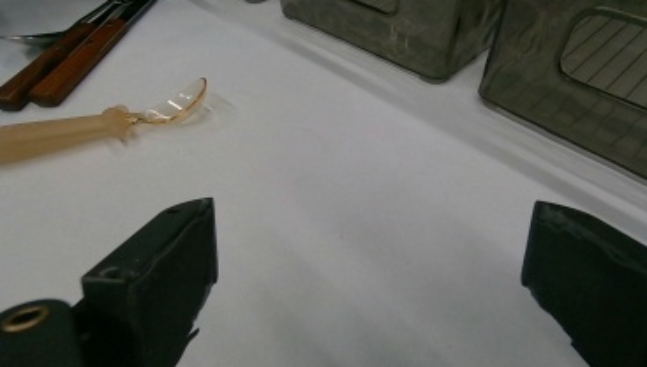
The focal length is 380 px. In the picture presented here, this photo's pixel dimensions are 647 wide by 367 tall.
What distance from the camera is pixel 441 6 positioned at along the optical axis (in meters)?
0.196

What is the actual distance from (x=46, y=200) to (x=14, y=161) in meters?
0.040

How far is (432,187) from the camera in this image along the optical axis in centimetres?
17.4

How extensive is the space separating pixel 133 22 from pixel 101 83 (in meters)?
0.082

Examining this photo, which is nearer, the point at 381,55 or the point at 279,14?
the point at 381,55

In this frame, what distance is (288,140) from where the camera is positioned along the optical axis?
20.4cm

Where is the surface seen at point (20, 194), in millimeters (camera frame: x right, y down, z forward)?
(-152, 6, 194)

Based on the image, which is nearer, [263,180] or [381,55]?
[263,180]

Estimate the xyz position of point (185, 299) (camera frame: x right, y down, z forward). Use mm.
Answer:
(-27, 23, 76)

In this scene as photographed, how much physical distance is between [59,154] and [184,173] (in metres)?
0.078

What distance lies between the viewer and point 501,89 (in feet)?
0.642

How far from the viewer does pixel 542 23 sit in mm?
163

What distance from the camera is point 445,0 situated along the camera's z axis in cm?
19.3

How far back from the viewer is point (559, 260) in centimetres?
8.0

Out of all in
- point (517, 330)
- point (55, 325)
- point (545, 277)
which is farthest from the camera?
point (517, 330)

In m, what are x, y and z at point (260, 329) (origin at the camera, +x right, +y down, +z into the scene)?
(-0.023, 0.053, 0.138)

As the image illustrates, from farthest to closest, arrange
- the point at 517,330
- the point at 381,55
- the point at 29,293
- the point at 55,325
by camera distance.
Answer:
the point at 381,55 → the point at 29,293 → the point at 517,330 → the point at 55,325

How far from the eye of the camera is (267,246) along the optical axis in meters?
0.161

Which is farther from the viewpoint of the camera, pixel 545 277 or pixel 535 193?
pixel 535 193

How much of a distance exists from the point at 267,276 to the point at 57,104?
19.1 cm

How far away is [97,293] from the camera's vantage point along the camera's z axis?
6.0 cm
